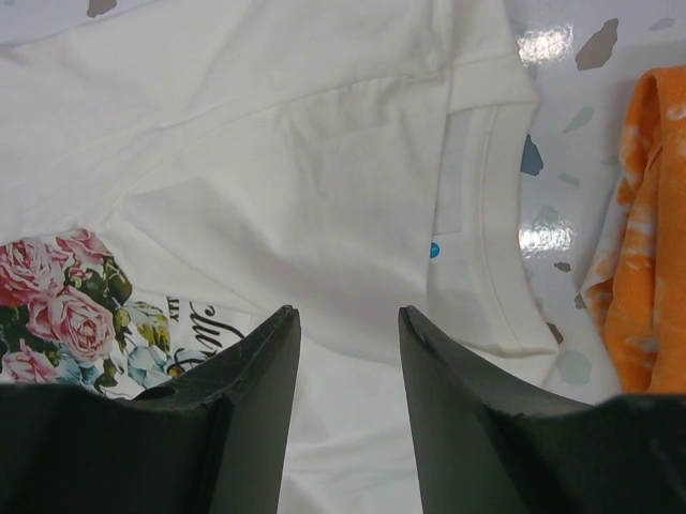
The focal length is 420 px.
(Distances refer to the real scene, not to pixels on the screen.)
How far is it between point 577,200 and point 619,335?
0.07 metres

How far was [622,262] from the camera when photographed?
185 mm

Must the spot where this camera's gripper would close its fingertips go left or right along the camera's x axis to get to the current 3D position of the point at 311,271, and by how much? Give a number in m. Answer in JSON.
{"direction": "left", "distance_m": 0.023}

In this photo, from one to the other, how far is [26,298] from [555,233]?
356 mm

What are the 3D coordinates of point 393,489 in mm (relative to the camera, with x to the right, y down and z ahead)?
(30, 160, 296)

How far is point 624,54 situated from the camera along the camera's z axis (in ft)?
0.60

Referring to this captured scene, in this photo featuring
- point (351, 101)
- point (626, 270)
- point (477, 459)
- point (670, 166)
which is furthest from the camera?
point (351, 101)

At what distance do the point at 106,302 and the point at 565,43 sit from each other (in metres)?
0.31

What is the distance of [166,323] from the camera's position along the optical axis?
286mm

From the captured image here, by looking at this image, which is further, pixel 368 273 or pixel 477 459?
pixel 368 273

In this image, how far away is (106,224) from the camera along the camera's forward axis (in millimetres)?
269

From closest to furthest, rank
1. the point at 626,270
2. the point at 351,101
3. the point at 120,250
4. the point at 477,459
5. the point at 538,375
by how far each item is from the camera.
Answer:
the point at 477,459
the point at 626,270
the point at 351,101
the point at 538,375
the point at 120,250

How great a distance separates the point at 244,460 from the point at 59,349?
31.4 cm

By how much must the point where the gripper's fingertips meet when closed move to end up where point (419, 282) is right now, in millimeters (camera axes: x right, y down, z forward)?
(40, -7, 90)

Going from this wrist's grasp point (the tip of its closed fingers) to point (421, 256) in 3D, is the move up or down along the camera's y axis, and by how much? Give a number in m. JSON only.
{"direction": "up", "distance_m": 0.022}

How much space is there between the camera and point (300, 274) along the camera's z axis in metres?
0.25

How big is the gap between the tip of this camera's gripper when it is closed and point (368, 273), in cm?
9.6

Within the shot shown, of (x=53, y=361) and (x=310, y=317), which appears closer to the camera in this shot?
(x=310, y=317)

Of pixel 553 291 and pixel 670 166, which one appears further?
pixel 553 291

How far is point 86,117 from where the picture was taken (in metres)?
0.25

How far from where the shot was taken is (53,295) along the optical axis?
0.30 meters

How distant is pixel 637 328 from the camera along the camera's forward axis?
0.19 meters

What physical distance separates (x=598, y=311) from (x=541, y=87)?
11.5cm

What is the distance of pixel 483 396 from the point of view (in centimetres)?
7.0

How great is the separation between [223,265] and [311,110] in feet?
0.35

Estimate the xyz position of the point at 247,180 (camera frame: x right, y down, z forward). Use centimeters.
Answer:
(-6.0, -4.7, 24.0)

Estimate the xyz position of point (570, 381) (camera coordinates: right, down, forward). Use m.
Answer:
(0.127, 0.068, 0.241)
